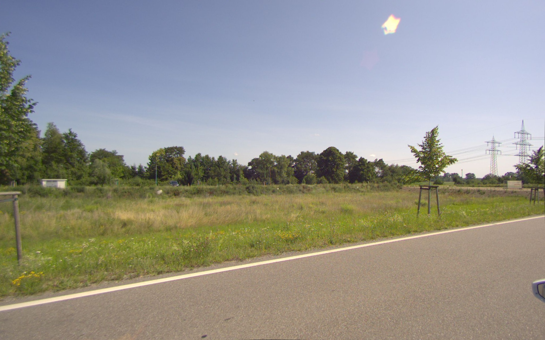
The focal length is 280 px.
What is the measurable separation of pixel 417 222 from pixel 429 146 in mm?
5071

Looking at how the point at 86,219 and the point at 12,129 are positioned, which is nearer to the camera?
the point at 12,129

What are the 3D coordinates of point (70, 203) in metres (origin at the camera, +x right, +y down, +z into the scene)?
(-20.75, 3.09, 28.42)

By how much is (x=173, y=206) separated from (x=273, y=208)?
10.6 m

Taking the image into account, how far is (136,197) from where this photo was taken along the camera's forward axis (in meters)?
41.0

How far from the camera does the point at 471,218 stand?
961 cm

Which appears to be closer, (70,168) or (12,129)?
(12,129)

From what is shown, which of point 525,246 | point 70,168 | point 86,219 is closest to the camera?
point 525,246

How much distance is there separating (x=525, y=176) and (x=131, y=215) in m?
27.6

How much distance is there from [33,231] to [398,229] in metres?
19.5

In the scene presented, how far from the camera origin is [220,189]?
52769 mm

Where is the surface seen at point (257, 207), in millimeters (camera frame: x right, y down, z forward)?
(-1718, 3432, 27785)

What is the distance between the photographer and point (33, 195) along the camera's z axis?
37500 mm

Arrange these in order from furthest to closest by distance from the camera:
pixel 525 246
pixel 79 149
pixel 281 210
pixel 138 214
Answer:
pixel 79 149 → pixel 281 210 → pixel 138 214 → pixel 525 246

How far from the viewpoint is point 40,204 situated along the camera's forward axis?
2793cm

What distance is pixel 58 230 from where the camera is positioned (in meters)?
16.7

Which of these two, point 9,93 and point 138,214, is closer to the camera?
point 9,93

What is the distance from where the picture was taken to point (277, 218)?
80.8 feet

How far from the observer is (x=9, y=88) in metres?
5.35

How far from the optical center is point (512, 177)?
223ft

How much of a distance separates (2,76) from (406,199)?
4260cm

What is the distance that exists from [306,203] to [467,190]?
142ft

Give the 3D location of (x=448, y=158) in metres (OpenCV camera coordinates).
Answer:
(7.46, -0.55, 11.99)
